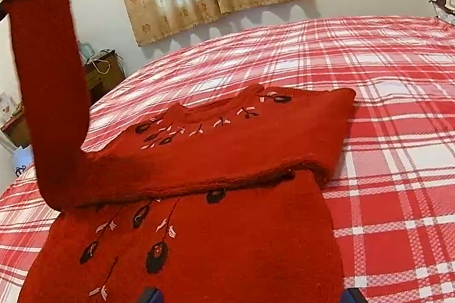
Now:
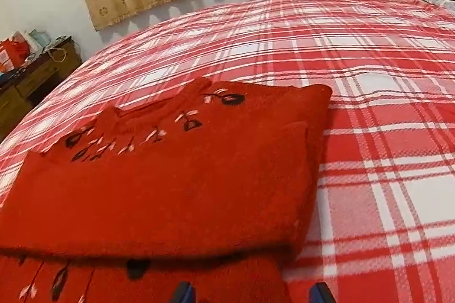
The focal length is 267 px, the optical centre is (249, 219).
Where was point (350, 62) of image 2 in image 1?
[372, 75]
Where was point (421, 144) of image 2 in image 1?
[421, 127]
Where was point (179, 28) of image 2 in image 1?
[225, 47]
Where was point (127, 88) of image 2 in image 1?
[186, 92]
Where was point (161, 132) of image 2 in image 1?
[226, 121]
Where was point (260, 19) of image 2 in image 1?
[298, 40]
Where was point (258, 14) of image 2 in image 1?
[296, 37]
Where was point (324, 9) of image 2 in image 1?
[353, 32]
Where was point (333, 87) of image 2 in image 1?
[357, 92]
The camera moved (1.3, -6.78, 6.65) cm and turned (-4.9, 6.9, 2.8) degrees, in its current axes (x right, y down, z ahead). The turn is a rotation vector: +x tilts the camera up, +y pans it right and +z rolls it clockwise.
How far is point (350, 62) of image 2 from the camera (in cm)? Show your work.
Match in image 1: (372, 75)
Lens distortion: too large to triangulate
Depth ≈ 27.9 cm
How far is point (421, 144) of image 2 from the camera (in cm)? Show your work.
Match in image 1: (421, 127)
Lens distortion: too large to triangulate
Depth ≈ 17.6 cm
